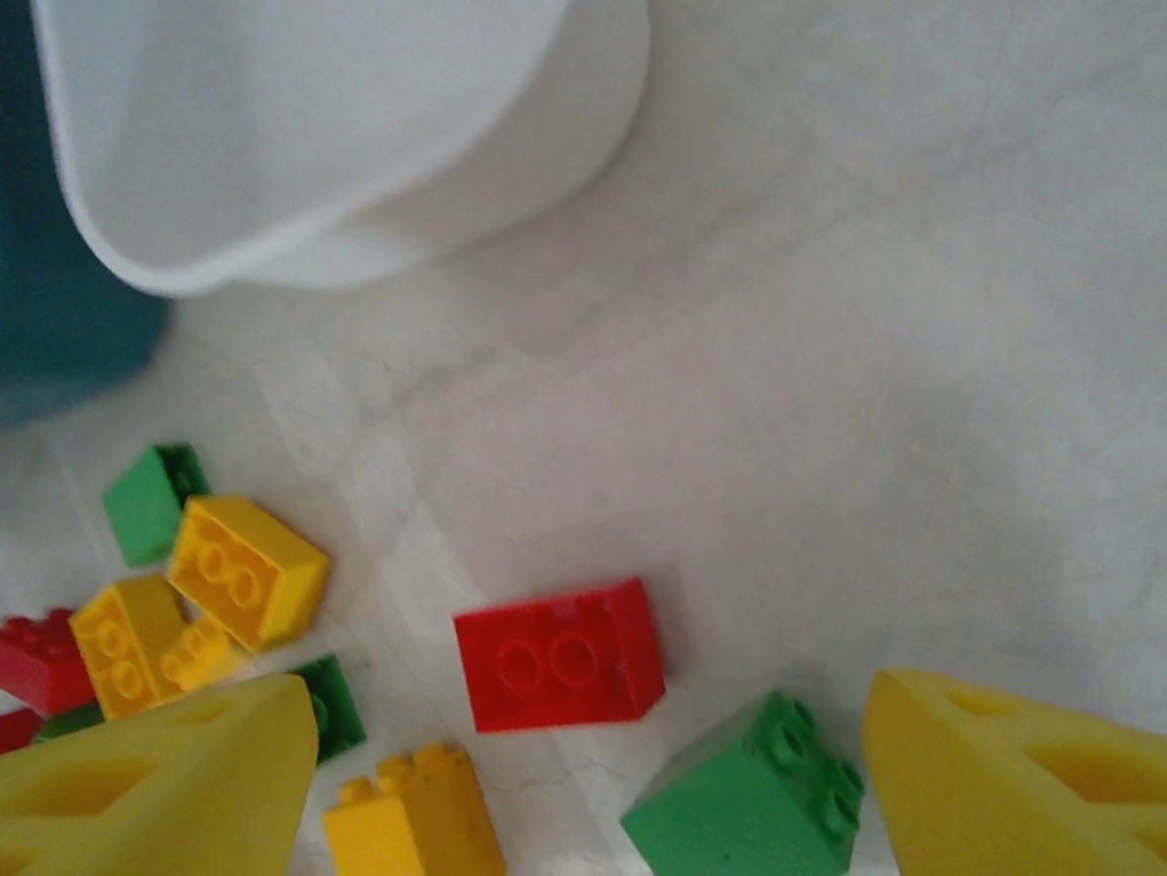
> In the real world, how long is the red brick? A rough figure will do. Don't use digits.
Five centimetres.
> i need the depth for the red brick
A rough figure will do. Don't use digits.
Eighteen centimetres.
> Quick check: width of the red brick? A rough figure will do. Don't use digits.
Three centimetres.
